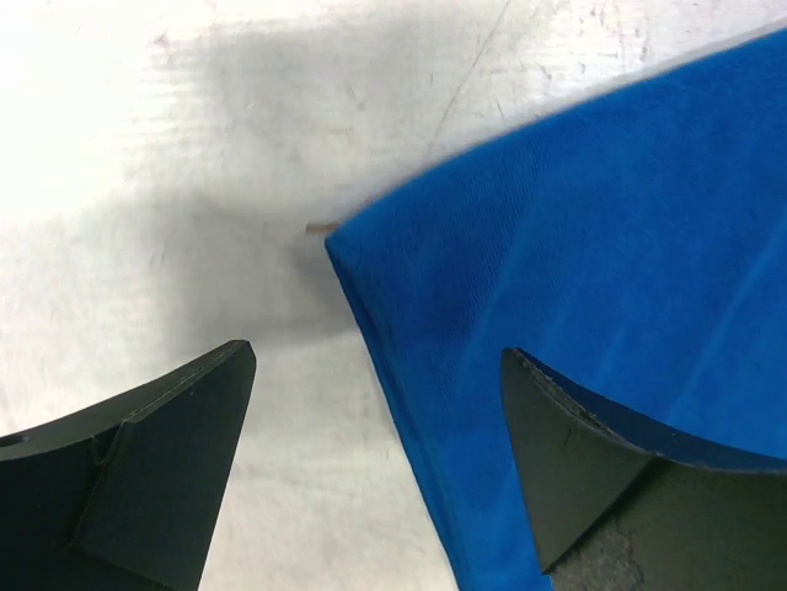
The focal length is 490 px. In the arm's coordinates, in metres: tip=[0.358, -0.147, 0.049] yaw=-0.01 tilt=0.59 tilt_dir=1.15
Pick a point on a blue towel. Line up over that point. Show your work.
Blue towel: pixel (608, 240)
Where the gripper would land: (356, 319)
Gap right in the picture ≈ 0.100 m
Gap up in the picture ≈ 0.025 m
Picture right, in the arm's axes = (cos(yaw), sin(yaw)) = (cos(-0.01), sin(-0.01)) = (1.000, -0.010)
Picture up, in the arm's axes = (-sin(yaw), cos(yaw)) = (0.010, 1.000)
Move = gap right × picture right + gap up × picture up = 0.100 × (1.000, -0.010) + 0.025 × (0.010, 1.000) = (0.100, 0.024) m
Target = tip + move = (0.358, -0.147) + (0.100, 0.024) = (0.458, -0.123) m
Distance to move = √(0.100² + 0.024²) = 0.103 m
Already lined up (within 0.02 m)? 0.103 ≥ 0.02, so no
